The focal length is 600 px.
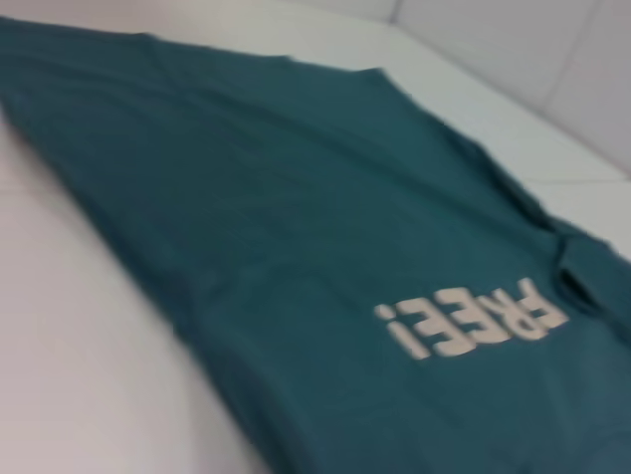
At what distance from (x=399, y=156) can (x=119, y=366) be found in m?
0.427

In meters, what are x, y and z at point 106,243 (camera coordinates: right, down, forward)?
(-0.127, 0.004, 0.370)

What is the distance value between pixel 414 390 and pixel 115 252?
0.194 m

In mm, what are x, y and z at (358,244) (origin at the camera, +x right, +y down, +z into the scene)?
(33, 6, 467)

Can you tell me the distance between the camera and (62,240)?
36.1cm

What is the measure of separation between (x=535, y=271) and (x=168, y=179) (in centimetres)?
31.7

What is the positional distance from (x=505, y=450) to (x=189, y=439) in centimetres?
17.1

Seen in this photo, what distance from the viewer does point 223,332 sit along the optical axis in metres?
0.335

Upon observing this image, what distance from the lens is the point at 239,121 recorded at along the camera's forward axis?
23.07 inches

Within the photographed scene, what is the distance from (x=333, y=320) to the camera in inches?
14.87

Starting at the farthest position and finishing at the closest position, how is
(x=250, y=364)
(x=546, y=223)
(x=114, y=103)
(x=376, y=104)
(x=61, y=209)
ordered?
(x=376, y=104)
(x=546, y=223)
(x=114, y=103)
(x=61, y=209)
(x=250, y=364)

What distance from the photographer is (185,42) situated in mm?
732

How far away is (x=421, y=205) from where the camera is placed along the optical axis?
0.565 metres

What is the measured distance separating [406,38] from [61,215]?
95.3 cm

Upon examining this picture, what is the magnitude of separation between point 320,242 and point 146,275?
0.467 feet

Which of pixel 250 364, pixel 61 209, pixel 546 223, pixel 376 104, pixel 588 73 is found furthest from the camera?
pixel 588 73

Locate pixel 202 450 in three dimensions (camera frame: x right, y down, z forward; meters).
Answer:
(-0.051, 0.096, 0.274)

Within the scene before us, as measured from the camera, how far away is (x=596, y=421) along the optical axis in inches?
14.96

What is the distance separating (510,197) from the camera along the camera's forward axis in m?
0.656

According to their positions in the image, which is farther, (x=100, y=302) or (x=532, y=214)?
(x=532, y=214)

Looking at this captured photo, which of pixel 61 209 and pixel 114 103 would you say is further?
pixel 114 103

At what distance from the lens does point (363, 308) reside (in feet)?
1.310

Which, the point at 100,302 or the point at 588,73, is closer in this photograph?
the point at 100,302
